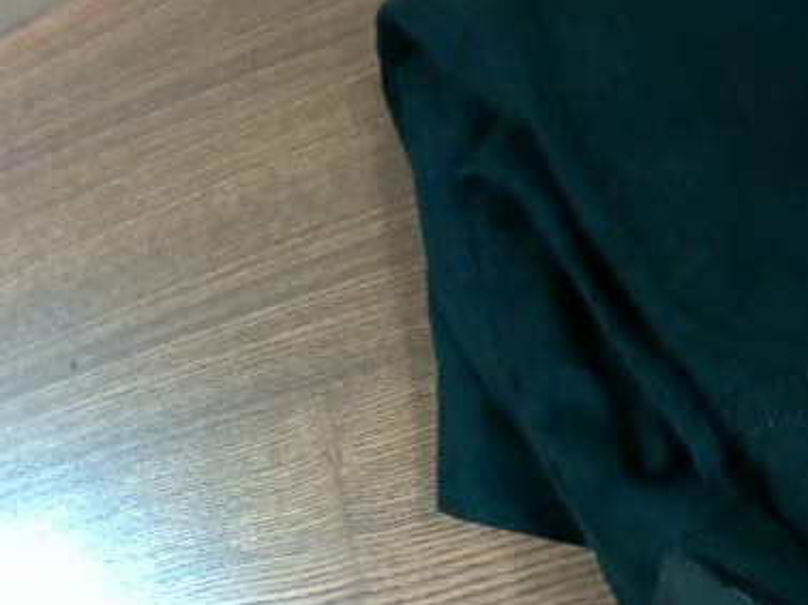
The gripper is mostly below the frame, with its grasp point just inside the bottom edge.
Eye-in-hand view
Q1. For a straight-on approach to the black garment located at 712,125, what lateral and vertical repositioning does the gripper need first? I need it in inches.
A1. right 4.2 and up 1.7

Q2. how far do the fingers have to go forward to get to the black garment located at 712,125
I need it in inches.
A2. 5.2

